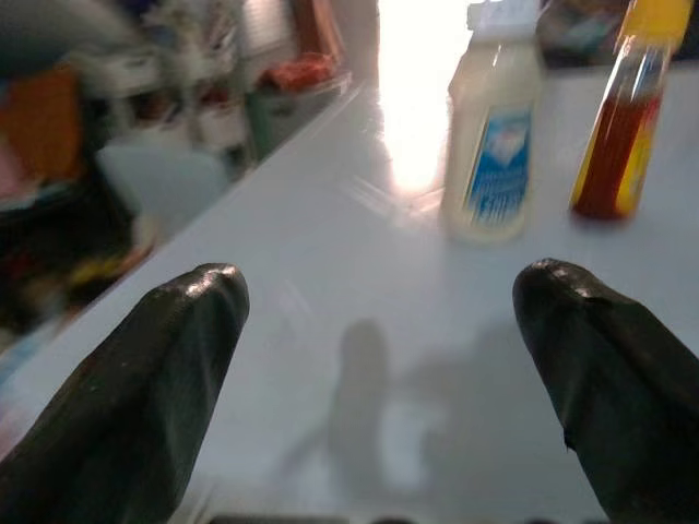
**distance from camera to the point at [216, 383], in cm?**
about 8.6 cm

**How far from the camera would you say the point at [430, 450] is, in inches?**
about 6.8 in

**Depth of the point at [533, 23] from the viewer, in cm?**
about 21.8 cm

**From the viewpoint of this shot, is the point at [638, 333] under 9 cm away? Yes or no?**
yes

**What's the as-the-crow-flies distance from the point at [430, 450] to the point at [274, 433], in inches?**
about 2.6 in

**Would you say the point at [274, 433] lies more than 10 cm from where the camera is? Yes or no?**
yes

